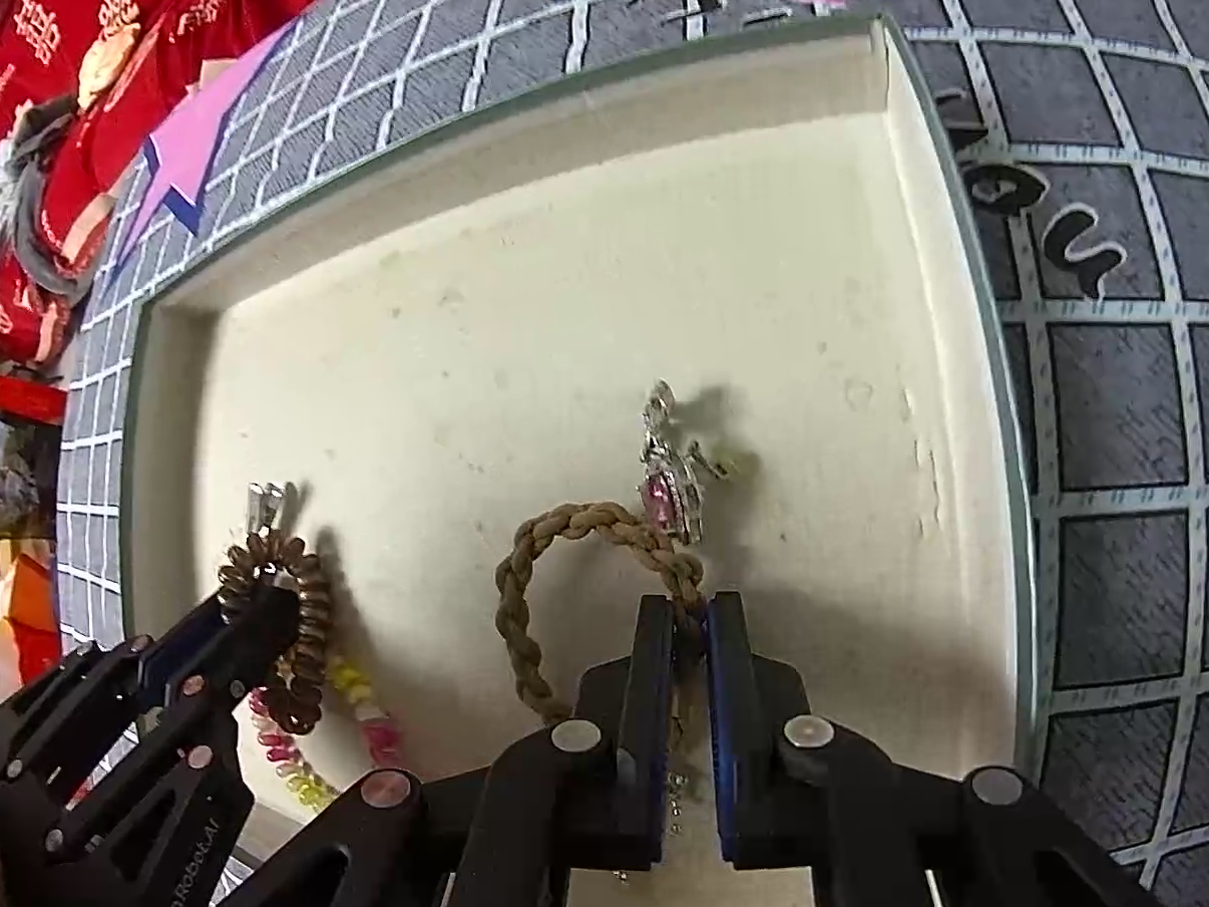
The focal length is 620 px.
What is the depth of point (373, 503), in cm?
16.1
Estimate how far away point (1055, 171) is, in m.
0.120
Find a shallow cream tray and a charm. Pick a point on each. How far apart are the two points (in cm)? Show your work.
Shallow cream tray: pixel (440, 348), depth ≈ 16.0 cm
Charm: pixel (675, 470), depth ≈ 12.6 cm
Gap across the image ≈ 7.3 cm
Depth gap = 16.0 − 12.6 = 3.4 cm
Total distance = √(gap across the image² + depth gap²) = √(7.3² + 3.4²) = 8.1 cm
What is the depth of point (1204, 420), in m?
0.104
